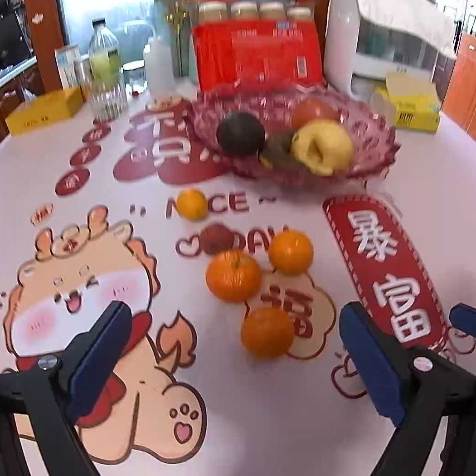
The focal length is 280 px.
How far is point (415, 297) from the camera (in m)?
0.228
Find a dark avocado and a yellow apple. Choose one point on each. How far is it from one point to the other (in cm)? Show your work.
Dark avocado: pixel (241, 133), depth: about 29.0 cm
Yellow apple: pixel (322, 146), depth: about 27.5 cm
Gap in the image plane: about 8.6 cm
Depth gap = 29.0 - 27.5 = 1.5 cm
Distance = sqrt(gap in the image plane^2 + depth gap^2) = sqrt(8.6^2 + 1.5^2) = 8.7 cm
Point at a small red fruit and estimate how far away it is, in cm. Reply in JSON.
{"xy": [216, 239], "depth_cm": 24.9}
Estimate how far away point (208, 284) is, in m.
0.220
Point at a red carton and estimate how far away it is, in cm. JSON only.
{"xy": [257, 54], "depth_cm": 46.3}
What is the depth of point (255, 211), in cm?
30.4
